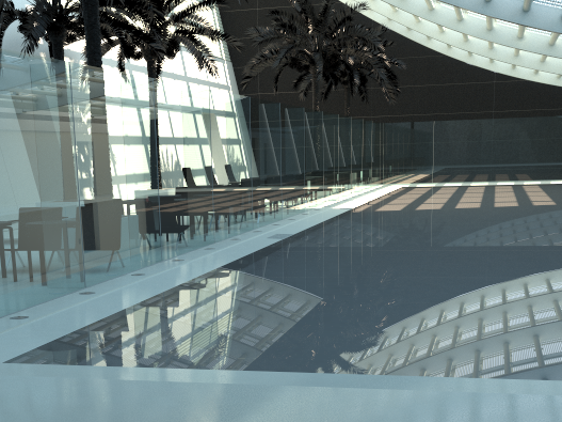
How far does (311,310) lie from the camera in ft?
31.8

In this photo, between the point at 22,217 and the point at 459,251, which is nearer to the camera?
the point at 22,217

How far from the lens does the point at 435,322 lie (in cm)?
887

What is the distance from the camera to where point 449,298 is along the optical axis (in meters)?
10.3

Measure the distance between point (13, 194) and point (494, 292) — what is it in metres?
5.38

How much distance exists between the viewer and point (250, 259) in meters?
14.7

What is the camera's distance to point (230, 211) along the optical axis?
18.1 m

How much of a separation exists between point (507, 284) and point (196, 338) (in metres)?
4.50

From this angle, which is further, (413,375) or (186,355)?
(186,355)

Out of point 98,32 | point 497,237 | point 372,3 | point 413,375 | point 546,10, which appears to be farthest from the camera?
point 372,3

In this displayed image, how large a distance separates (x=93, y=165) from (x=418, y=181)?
32038mm

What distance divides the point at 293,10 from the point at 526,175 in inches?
506

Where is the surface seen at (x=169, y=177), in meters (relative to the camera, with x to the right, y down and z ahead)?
(-1.73, -0.49, 14.63)

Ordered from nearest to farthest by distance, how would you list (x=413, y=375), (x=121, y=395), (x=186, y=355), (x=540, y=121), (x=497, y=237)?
(x=121, y=395) < (x=413, y=375) < (x=186, y=355) < (x=497, y=237) < (x=540, y=121)

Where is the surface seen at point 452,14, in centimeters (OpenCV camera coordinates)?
(526, -589, 3093)

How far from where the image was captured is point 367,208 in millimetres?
26643

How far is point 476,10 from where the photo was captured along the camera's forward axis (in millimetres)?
24866

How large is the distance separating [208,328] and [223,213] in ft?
29.1

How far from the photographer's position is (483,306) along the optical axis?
383 inches

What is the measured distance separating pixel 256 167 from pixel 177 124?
16.9 feet

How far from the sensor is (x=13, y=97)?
9.91 meters

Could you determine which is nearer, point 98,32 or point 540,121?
point 98,32

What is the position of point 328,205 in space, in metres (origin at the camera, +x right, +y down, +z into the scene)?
(1.39, -0.11, 27.97)
